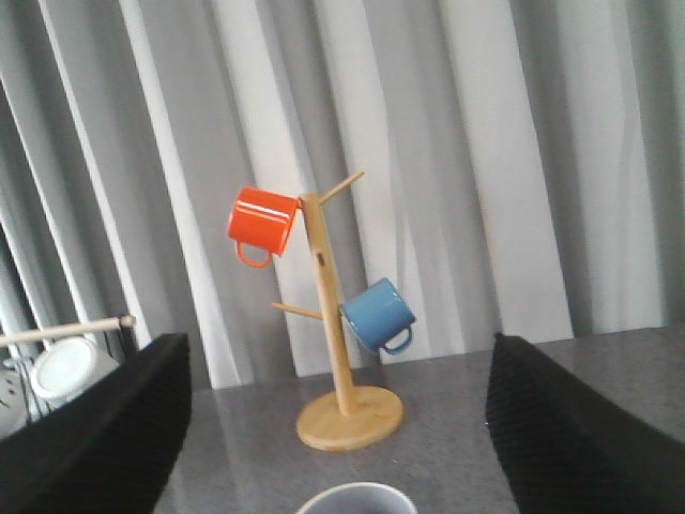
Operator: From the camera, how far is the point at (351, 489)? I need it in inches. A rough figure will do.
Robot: 15 inches
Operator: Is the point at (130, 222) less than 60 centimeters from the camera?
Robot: No
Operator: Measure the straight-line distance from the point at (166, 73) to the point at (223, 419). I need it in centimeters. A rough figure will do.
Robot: 48 centimeters
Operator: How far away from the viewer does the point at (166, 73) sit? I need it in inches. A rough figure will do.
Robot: 29 inches
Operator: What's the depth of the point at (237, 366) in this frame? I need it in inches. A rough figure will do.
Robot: 32 inches
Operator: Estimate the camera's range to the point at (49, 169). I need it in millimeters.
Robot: 802 millimeters
